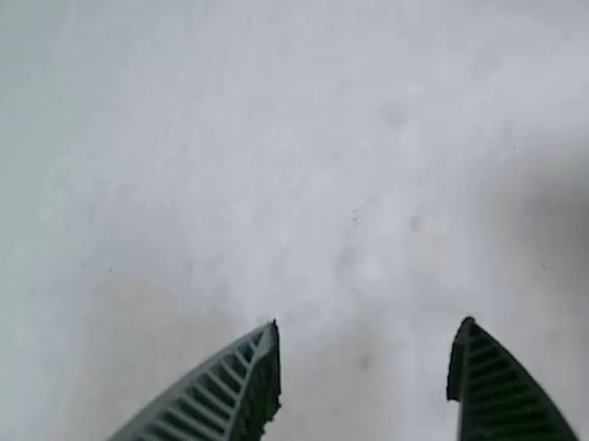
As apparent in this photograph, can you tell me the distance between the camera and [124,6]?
0.862 feet

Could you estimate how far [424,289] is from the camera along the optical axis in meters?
0.172

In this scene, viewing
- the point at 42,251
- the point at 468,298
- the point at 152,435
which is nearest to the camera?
the point at 152,435

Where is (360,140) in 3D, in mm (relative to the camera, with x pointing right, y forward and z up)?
(24, 194, 29)

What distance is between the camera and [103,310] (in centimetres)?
20.9

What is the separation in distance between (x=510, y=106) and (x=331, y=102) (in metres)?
0.063

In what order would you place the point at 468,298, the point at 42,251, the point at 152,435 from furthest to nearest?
the point at 42,251, the point at 468,298, the point at 152,435

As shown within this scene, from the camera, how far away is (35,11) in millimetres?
286

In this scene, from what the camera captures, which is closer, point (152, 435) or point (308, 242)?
point (152, 435)

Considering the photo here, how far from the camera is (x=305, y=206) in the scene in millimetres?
193

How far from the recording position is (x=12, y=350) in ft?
0.721

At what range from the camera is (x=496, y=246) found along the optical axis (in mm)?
165

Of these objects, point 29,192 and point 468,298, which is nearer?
point 468,298

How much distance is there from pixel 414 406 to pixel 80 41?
22.5 centimetres

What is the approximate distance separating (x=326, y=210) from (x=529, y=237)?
0.218 feet

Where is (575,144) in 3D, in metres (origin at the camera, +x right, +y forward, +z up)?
(0.087, 0.166, 0.023)

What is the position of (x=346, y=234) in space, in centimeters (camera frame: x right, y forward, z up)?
(1.8, 18.4, -0.5)

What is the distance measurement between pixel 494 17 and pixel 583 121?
5.0 centimetres

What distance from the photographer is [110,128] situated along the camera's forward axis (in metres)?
0.243

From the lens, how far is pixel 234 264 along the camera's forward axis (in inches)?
7.70

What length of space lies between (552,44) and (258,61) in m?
0.109

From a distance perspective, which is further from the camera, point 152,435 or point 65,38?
point 65,38
